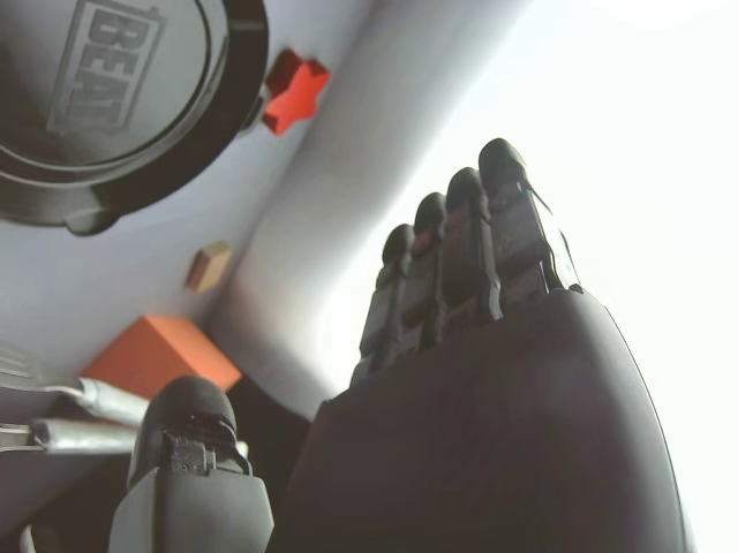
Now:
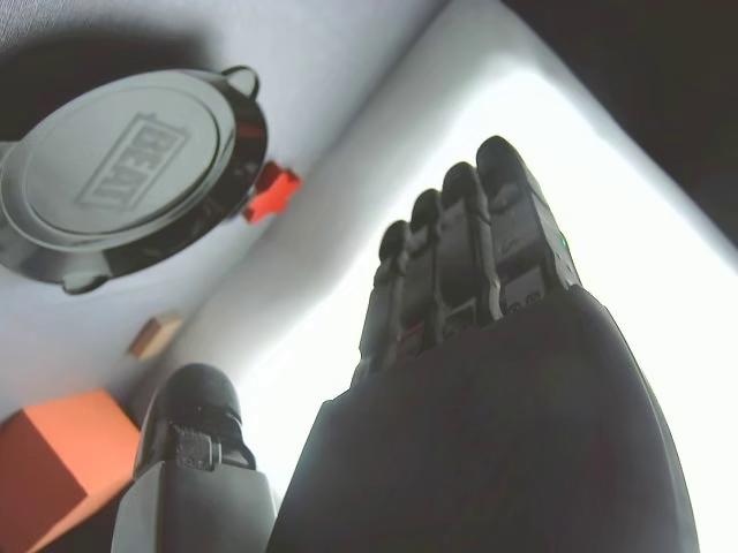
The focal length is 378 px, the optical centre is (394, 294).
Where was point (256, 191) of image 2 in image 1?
[271, 93]
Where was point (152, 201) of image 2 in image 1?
[147, 116]
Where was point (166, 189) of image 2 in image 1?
[159, 99]
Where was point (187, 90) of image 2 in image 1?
out of view
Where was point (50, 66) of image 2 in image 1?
out of view
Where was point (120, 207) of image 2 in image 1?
[109, 129]
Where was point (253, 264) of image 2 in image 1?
[294, 184]
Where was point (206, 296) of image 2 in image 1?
[253, 223]
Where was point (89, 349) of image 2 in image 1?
[142, 286]
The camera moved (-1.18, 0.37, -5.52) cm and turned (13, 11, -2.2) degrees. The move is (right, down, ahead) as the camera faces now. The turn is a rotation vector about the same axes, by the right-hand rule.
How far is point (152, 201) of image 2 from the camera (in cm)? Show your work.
In image 1: (147, 116)
Lens distortion: small
Without the rotation = (147, 116) rotated by (-13, -11, 2.2) degrees = (62, 183)
Parallax in x = 62 - 152 = -90 px
Pixels from centre = 62 - 394 = -332 px
Depth = (focal length * move right - pixels from centre * move ahead) / parallax = (378 * (-1.18) - (-332) * (-5.52)) / (-90) = (-446.04 - 1832.64) / (-90) = -2278.68 / (-90) = 25.3 cm
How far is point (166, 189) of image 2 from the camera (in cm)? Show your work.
In image 1: (159, 99)
Lens distortion: small
Without the rotation = (159, 99) rotated by (-13, -11, 2.2) degrees = (80, 168)
Parallax in x = 80 - 166 = -86 px
Pixels from centre = 80 - 394 = -314 px
Depth = (focal length * move right - pixels from centre * move ahead) / parallax = (378 * (-1.18) - (-314) * (-5.52)) / (-86) = (-446.04 - 1733.28) / (-86) = -2179.32 / (-86) = 25.3 cm
